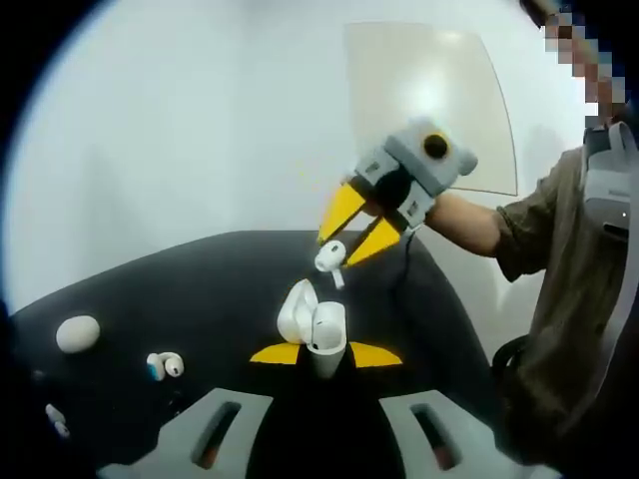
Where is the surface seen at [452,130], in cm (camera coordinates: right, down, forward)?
(41.0, -37.9, 52.6)

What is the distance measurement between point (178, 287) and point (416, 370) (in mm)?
298

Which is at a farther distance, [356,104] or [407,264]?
[356,104]

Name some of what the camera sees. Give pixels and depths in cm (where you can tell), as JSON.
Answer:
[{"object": "open white charging case", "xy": [318, 329], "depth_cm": 10.2}, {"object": "white earphone", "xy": [330, 259], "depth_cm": 12.6}, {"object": "dark table", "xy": [150, 289], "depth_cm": 22.3}, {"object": "closed white oval case", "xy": [77, 333]}]

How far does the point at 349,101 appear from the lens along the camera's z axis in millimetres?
583

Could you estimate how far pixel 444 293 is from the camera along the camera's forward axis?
21.2cm

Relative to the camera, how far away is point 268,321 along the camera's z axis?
0.175 m

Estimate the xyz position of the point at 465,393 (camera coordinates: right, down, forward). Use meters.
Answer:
(0.079, 0.085, 0.079)

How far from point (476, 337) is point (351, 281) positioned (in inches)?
6.49

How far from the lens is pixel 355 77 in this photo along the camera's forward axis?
21.73 inches

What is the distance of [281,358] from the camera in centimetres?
8.6

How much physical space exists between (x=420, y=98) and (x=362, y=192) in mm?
643

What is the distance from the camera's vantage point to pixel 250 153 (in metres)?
0.710

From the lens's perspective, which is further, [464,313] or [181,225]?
[181,225]

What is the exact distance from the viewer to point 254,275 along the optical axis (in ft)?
0.963

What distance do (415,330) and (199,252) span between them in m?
0.483

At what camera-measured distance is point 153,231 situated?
45.6 cm

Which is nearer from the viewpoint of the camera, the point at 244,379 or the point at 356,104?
the point at 244,379
